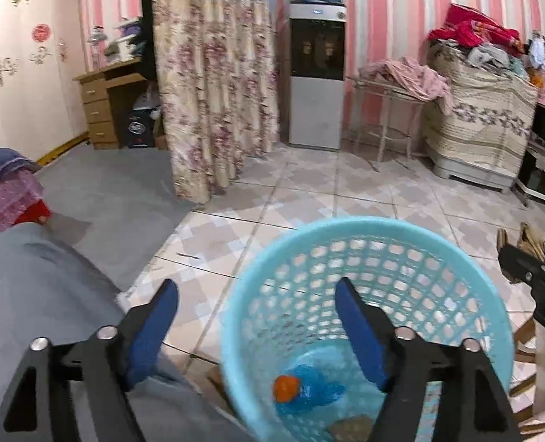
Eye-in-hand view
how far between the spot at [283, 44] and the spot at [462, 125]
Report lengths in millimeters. about 1336 mm
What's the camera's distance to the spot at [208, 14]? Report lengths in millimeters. about 710 mm
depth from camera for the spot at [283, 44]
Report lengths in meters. about 1.531 m
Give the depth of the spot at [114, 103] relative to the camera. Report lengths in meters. about 1.626 m
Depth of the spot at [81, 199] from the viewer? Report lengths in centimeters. about 121.8 cm
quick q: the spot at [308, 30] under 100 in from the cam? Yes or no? yes
